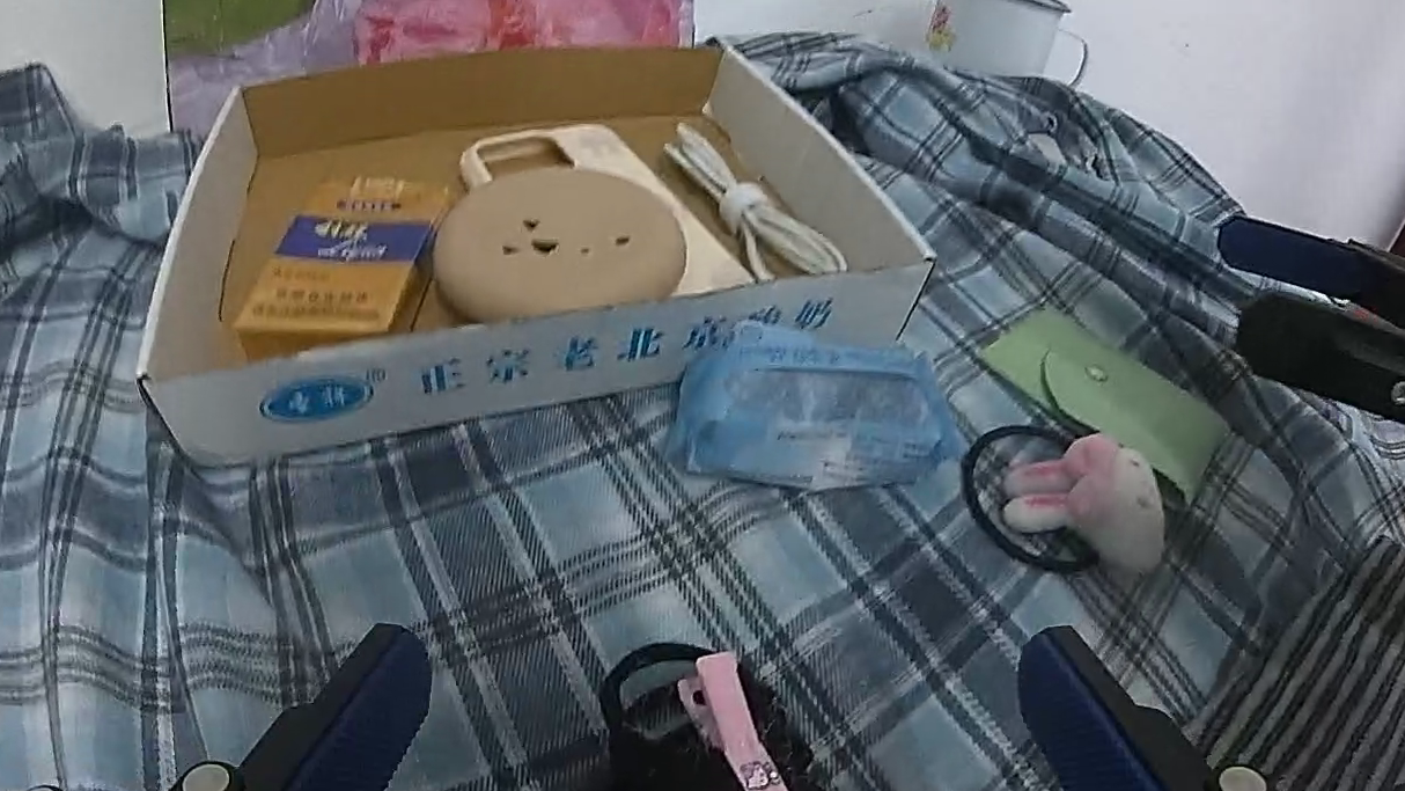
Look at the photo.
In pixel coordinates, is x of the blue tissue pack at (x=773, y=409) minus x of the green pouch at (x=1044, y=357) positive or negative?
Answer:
Negative
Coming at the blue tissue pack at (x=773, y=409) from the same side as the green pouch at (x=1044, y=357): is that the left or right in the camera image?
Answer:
Right
